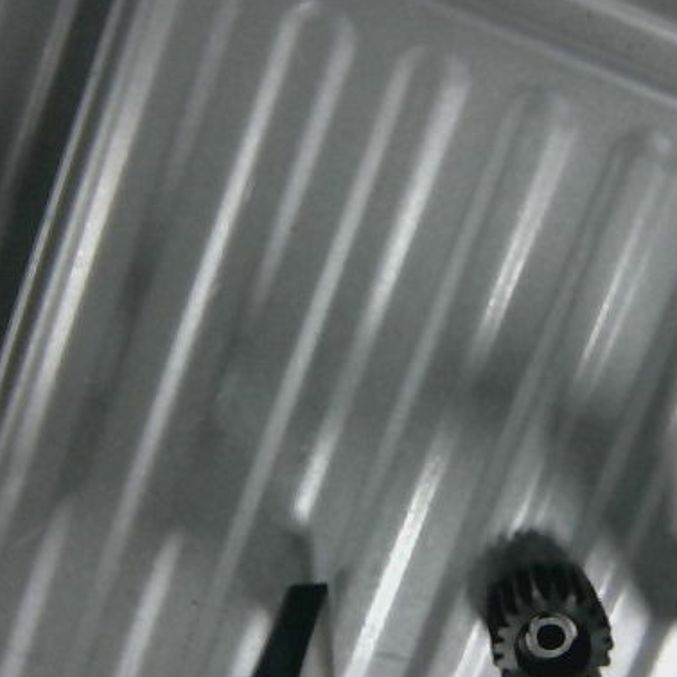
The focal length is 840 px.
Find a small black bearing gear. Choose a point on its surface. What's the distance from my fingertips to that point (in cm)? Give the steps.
Where the fingertips would meet: pixel (508, 620), depth ~ 16.0 cm
Small black bearing gear: pixel (548, 625), depth ~ 15.0 cm
Ahead = object depth - fingertip depth = 15.0 - 16.0 = -1.0 cm
Right of the fingertips ~ 0.6 cm
Down from the fingertips ~ -0.3 cm
Distance = sqrt(ahead**2 + right**2 + down**2) = sqrt((-1.0)**2 + 0.6**2 + (-0.3)**2) = 1.2 cm
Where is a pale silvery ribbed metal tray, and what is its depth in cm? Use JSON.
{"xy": [361, 234], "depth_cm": 14.7}
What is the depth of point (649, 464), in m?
0.155
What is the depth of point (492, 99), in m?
0.145
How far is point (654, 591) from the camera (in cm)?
15.8
